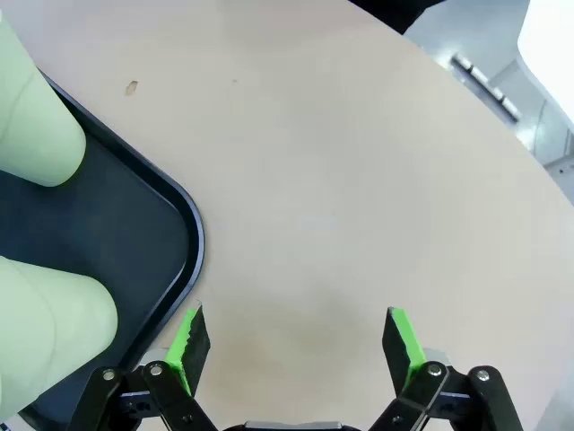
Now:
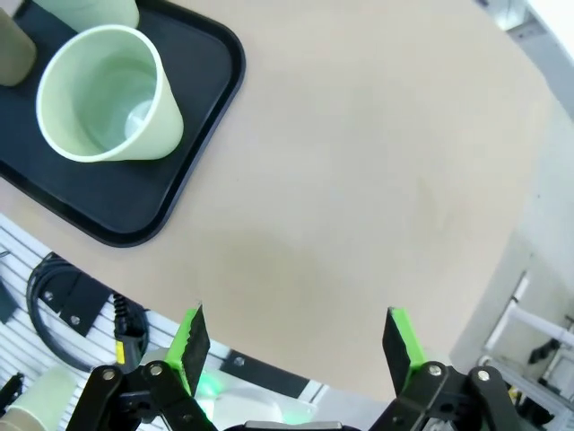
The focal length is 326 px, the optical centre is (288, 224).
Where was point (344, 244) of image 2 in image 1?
out of view
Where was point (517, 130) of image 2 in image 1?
[558, 322]
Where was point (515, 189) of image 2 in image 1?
[543, 393]
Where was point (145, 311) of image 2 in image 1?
out of view
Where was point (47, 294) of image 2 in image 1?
out of view
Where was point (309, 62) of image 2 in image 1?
[299, 258]
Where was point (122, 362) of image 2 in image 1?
out of view
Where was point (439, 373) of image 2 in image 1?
on the gripper
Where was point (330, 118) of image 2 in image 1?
[317, 341]
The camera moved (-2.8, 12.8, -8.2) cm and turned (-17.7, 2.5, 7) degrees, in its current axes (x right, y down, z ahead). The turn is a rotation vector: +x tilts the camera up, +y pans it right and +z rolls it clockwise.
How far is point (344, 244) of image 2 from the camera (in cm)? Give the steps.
In image 1: out of view, so can't triangulate
Depth ~ 36.6 cm
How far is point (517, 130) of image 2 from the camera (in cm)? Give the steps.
In image 1: (558, 322)
Lens distortion: too large to triangulate
Depth ~ 39.4 cm
